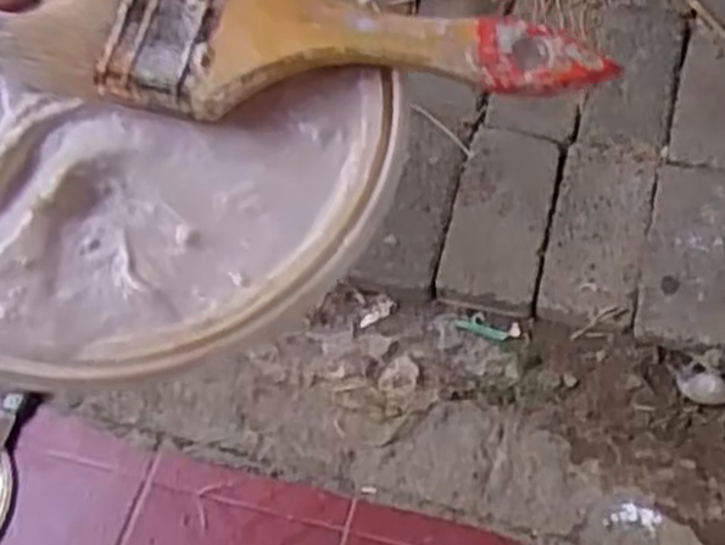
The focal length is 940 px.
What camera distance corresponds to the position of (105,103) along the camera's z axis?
0.33m

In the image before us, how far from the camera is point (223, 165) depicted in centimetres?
33.2

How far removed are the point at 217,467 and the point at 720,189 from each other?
61.0cm

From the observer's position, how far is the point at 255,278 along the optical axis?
0.31 metres

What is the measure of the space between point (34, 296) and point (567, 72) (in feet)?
0.60

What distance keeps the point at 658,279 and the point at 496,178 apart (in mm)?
214

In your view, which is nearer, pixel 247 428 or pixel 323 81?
pixel 323 81

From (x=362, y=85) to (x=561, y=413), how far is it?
718mm

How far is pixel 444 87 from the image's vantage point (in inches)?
42.56

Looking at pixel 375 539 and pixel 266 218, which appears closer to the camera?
pixel 266 218

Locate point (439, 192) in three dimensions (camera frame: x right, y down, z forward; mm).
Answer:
(88, -92, 1062)

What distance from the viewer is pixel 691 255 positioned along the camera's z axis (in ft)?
3.26

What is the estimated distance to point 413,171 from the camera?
3.511ft

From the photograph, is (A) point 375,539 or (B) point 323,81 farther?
(A) point 375,539

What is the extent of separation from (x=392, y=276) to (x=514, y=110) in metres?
0.24

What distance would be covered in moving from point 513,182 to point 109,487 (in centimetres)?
51.2

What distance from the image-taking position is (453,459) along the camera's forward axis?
0.98 m

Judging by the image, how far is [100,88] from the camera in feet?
1.07

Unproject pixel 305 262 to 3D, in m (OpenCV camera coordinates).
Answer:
(-0.017, -0.004, 0.310)

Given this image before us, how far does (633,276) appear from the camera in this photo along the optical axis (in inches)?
39.20

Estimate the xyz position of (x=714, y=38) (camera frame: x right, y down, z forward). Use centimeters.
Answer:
(43.5, -28.9, 109.1)
